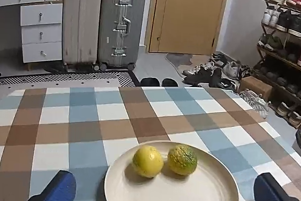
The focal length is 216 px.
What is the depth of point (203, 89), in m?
0.664
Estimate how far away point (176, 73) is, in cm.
204.3
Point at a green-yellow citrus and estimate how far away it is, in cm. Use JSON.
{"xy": [182, 159], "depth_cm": 32.7}
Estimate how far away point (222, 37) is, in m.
2.758
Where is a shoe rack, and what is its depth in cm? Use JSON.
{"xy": [296, 45], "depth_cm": 151.9}
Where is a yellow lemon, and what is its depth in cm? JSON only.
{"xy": [148, 161], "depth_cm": 31.1}
